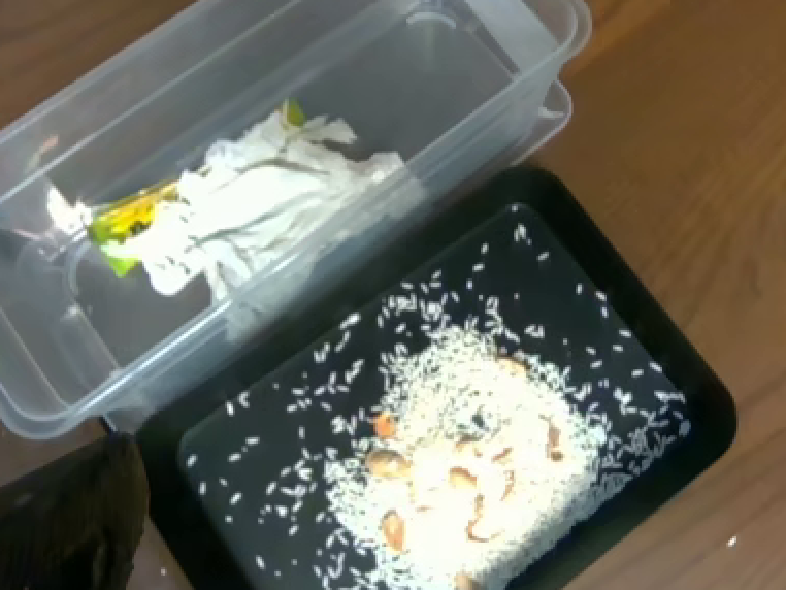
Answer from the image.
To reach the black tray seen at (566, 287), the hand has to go right.
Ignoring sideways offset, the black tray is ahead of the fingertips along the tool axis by 283 millimeters.
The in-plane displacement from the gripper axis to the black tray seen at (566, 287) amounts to 57 millimeters right and 114 millimeters down.
